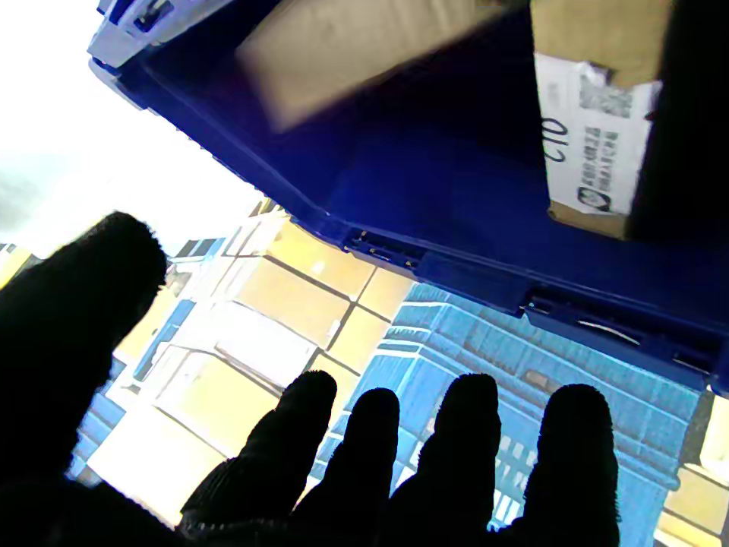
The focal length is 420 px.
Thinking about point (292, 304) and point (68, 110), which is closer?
point (292, 304)

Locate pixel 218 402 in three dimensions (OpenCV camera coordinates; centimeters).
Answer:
(-10.4, 9.1, 28.6)

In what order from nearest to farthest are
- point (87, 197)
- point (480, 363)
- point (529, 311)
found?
point (529, 311) < point (480, 363) < point (87, 197)

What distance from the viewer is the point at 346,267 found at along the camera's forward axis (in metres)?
0.32

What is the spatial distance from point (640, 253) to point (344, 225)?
0.17 m

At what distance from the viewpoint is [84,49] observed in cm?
41.2

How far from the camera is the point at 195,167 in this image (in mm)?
364

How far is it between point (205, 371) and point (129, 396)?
60mm

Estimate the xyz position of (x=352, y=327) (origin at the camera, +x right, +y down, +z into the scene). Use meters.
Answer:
(-0.009, 0.039, 0.301)

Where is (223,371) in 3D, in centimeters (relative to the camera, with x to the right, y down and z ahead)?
(-10.3, 7.1, 29.4)

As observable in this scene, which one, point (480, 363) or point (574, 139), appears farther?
point (480, 363)

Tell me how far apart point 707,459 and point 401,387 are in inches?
7.25

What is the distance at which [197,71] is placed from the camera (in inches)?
8.73

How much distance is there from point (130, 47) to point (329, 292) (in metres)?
0.19

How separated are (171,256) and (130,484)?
6.76 inches

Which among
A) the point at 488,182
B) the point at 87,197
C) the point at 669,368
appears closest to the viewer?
the point at 669,368

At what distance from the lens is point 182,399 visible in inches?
11.34

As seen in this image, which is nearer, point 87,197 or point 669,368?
point 669,368

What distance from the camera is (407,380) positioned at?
28.0 cm

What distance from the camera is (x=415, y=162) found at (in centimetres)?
26.7

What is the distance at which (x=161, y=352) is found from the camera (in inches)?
11.97

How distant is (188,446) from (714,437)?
332 millimetres

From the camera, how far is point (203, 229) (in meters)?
0.34
